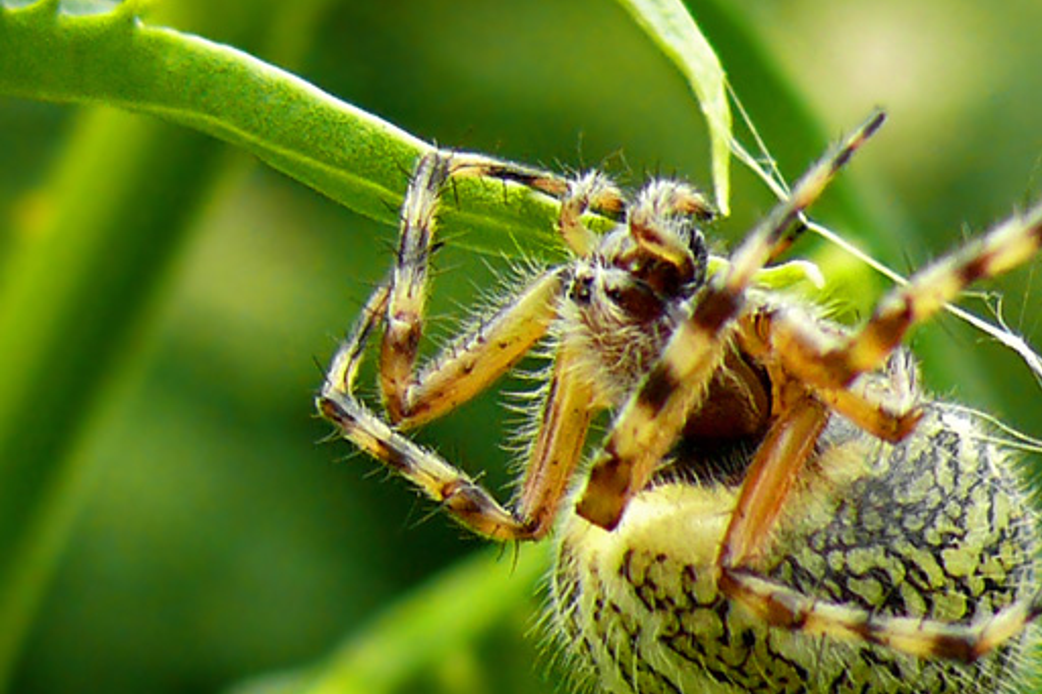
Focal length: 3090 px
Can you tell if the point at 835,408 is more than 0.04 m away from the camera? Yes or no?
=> yes
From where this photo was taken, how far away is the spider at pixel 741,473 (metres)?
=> 0.084 m
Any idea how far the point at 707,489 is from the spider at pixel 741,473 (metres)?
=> 0.001 m
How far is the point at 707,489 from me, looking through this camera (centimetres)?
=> 8.3 cm
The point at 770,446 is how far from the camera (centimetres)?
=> 8.2 cm
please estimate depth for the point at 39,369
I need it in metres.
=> 0.079 m
